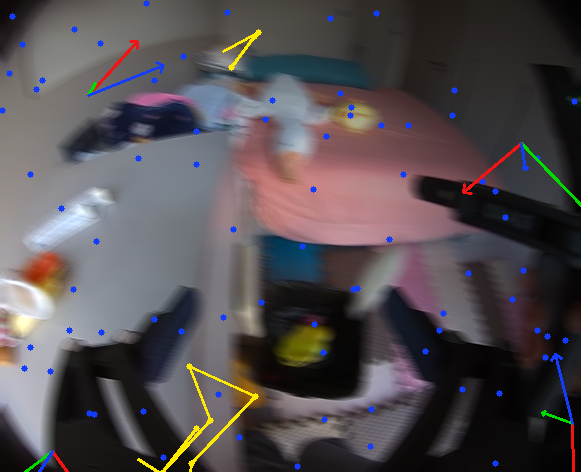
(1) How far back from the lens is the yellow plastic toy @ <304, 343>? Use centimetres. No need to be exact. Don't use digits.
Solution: seventy-one centimetres
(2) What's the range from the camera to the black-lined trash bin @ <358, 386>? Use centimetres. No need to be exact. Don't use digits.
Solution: fifty-two centimetres
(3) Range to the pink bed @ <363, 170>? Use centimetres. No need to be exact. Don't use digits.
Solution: seventy-nine centimetres
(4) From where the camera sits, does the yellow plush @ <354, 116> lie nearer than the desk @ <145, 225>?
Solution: no
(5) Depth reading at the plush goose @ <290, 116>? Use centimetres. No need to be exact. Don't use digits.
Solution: eighty-two centimetres
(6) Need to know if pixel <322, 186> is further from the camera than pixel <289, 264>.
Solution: no
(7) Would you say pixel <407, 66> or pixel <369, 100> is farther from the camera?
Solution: pixel <407, 66>
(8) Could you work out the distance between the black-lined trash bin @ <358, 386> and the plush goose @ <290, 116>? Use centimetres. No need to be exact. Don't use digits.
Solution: ninety-eight centimetres
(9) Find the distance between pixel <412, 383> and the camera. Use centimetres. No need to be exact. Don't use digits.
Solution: sixty-eight centimetres
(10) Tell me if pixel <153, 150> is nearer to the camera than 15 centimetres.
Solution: no
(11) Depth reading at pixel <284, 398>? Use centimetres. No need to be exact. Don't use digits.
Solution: sixty-seven centimetres
